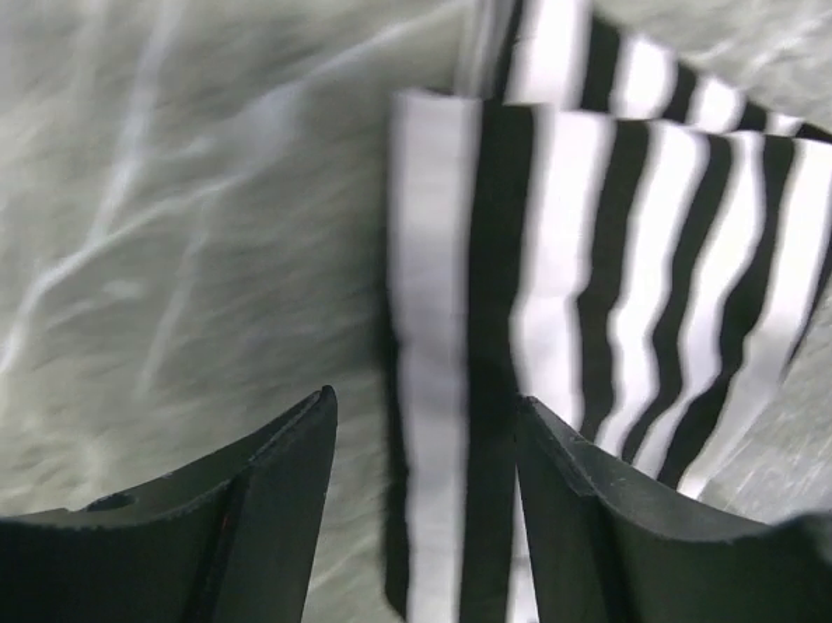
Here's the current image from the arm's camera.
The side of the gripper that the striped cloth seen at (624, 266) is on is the right.
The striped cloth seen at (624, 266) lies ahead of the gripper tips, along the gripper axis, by five centimetres.
